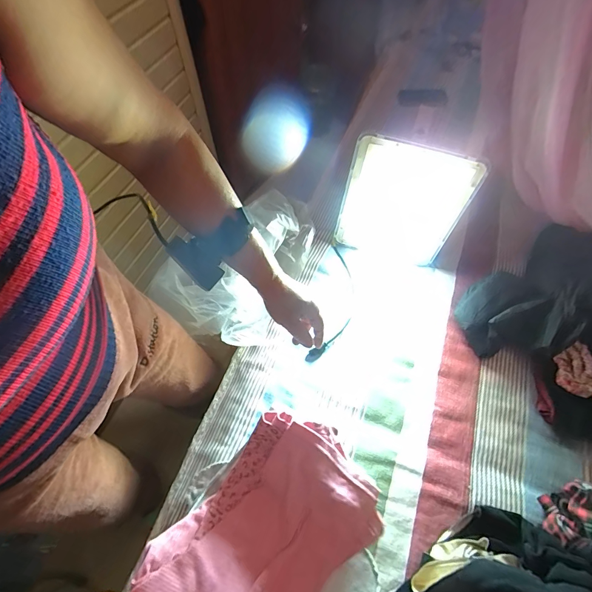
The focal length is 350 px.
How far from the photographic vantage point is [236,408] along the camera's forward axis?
24.74 inches

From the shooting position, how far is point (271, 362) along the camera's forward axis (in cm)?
66.9

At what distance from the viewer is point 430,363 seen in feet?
2.193

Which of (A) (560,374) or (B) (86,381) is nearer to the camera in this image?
(B) (86,381)

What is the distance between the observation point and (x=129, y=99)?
26.0cm

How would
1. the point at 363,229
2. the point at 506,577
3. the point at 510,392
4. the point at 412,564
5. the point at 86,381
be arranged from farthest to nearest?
1. the point at 363,229
2. the point at 510,392
3. the point at 412,564
4. the point at 506,577
5. the point at 86,381

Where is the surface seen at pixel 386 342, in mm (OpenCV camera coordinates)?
(177, 90, 685)

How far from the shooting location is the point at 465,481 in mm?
561

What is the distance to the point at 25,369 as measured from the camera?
7.81 inches

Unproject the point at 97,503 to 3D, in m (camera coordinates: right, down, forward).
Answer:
(-0.322, 0.336, 0.569)

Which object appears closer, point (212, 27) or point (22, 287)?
point (22, 287)

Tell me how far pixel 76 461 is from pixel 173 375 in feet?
0.591

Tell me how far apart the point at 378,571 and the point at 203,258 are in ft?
1.635

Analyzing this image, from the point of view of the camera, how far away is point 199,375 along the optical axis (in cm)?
72.0

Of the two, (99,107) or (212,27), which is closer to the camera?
(99,107)

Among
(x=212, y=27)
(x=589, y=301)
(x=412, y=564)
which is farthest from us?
(x=212, y=27)

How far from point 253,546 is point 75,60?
1.716ft

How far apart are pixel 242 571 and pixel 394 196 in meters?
0.657

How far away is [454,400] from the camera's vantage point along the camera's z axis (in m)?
0.631

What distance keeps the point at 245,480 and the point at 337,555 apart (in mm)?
152

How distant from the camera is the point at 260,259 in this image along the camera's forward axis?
17.27 inches

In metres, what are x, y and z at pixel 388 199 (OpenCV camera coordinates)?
(0.188, -0.196, 0.715)

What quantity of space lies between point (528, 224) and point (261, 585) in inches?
31.52
